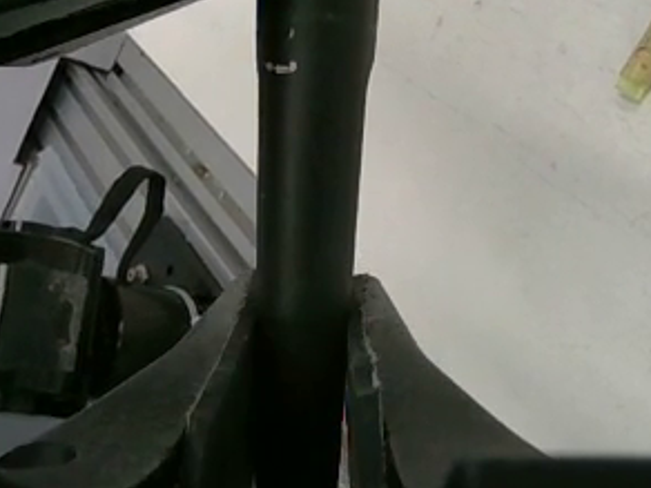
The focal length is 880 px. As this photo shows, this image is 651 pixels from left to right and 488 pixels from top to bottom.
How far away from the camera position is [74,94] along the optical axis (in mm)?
687

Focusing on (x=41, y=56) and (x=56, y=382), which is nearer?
(x=41, y=56)

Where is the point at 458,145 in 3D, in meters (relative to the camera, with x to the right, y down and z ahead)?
(0.056, -0.042, 0.366)

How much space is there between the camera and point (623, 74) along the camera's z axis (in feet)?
0.99

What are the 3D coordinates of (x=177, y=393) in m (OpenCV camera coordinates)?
(-0.016, 0.016, 0.095)

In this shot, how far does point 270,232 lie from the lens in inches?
4.85

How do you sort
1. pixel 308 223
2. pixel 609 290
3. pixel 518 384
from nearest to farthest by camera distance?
pixel 308 223
pixel 609 290
pixel 518 384

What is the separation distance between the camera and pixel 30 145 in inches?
28.23

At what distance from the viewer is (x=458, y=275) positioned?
1.157ft

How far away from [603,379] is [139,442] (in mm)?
243

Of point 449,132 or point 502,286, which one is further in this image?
point 449,132

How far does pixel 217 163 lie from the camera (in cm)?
51.2

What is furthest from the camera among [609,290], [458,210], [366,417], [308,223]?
[458,210]

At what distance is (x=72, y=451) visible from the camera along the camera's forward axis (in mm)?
79

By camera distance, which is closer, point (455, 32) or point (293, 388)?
point (293, 388)

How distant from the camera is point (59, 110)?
0.70 m

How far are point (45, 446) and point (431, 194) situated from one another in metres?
0.30

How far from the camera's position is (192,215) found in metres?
0.52

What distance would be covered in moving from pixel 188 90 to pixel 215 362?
1.520ft

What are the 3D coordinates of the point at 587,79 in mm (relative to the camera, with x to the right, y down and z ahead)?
(99, -62, 324)

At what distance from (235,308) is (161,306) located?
0.32 metres

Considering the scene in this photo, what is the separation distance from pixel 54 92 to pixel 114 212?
201 millimetres
